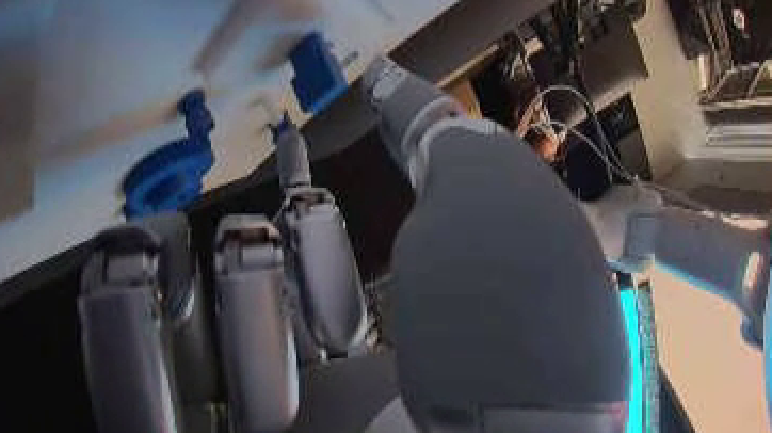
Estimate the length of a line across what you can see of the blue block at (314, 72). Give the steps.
Actual span ≈ 2.3 cm
Endpoints: (293, 83), (338, 60)
Span in the image = √((338 − 293)² + (83 − 60)²) = 51 px
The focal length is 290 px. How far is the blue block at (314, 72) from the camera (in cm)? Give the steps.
Distance = focal length × actual span ÷ span in the image = 290 × 2.3 ÷ 51 = 13.1 cm
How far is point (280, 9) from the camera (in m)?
0.097
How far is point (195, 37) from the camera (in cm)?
8.8
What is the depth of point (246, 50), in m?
0.106
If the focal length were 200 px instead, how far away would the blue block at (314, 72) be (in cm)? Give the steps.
Distance = focal length × actual span ÷ span in the image = 200 × 2.3 ÷ 51 = 9.0 cm
